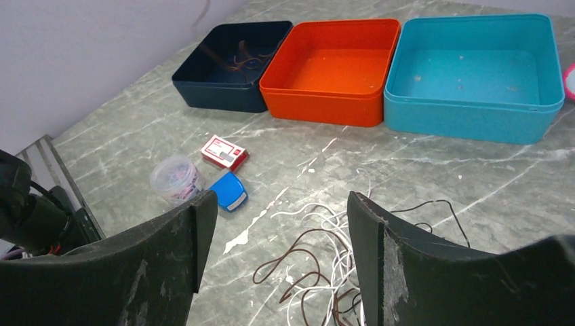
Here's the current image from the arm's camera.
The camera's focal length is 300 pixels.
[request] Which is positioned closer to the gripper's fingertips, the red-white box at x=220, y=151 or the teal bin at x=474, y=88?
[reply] the red-white box
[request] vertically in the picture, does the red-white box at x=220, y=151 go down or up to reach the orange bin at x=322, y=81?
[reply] up
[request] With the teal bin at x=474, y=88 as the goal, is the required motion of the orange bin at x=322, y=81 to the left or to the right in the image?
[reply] right
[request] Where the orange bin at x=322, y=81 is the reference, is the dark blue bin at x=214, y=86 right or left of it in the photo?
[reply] left
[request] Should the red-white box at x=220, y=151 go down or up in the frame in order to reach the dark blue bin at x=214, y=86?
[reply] up
